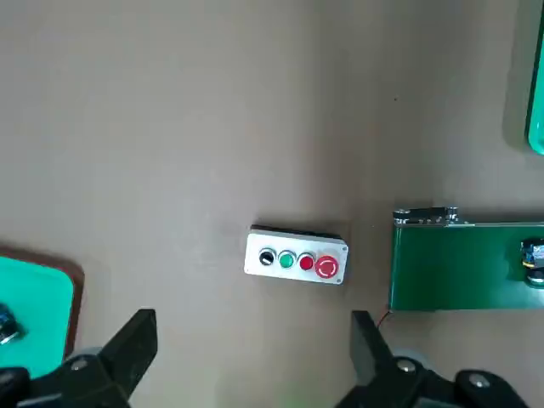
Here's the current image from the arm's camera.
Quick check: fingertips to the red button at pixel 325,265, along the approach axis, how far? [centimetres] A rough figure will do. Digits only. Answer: 38
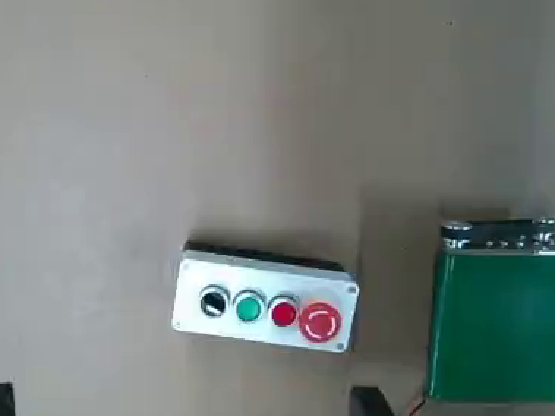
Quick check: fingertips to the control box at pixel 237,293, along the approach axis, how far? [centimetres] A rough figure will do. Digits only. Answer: 37
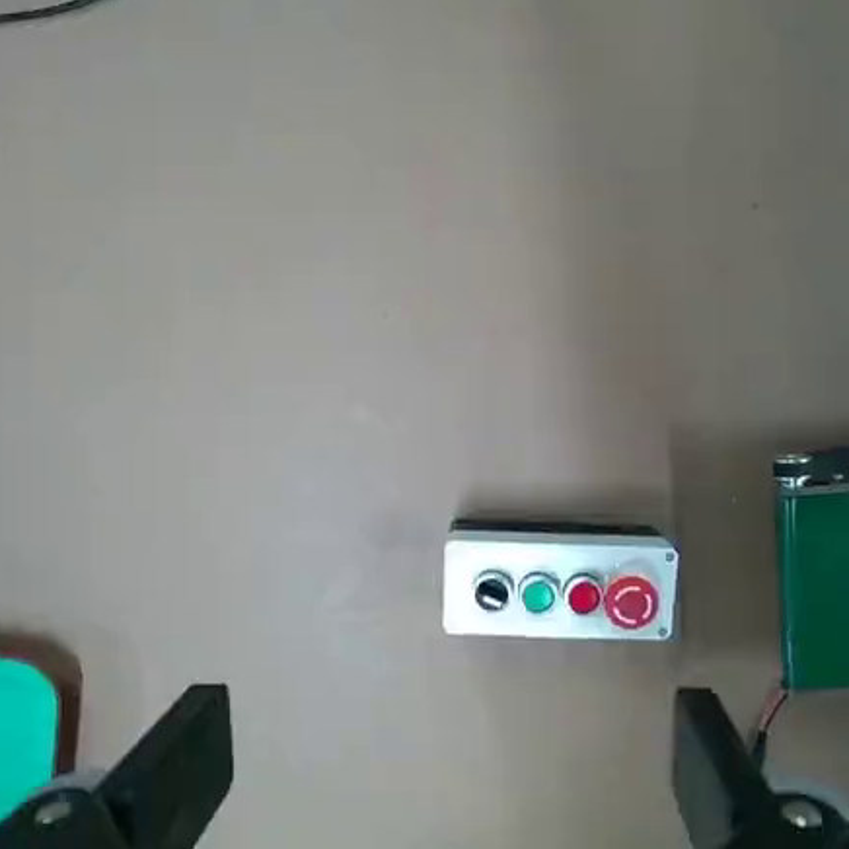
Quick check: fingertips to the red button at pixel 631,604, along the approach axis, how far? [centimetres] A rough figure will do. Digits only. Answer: 37
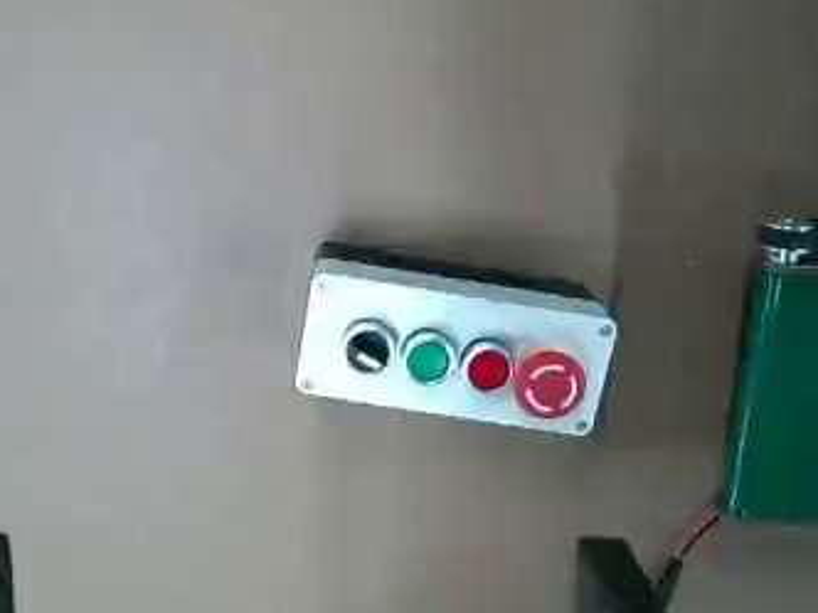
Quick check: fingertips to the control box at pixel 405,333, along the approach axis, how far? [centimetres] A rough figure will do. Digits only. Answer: 37
